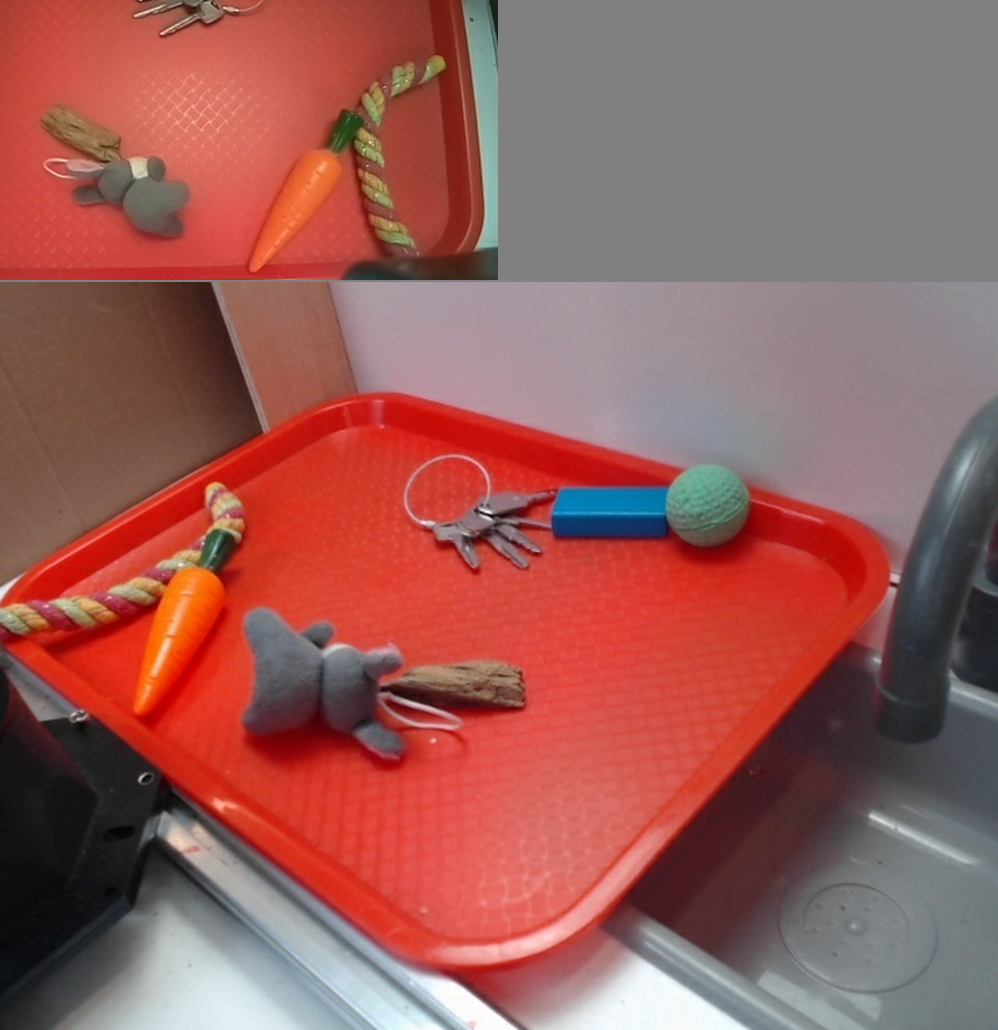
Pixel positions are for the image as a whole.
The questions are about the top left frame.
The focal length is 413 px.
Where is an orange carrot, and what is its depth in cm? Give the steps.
Location: (299, 202)
Opposite edges: (262, 266), (350, 112)
Size in pixels = sqrt((350 - 262)**2 + (266 - 112)**2) = 177 px
True size ~ 12.3 cm
Distance = focal length * true size / size in pixels = 413 * 12.3 / 177 = 28.7 cm
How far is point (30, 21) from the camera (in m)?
0.304
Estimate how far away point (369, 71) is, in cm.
30.7
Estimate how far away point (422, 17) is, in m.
0.312
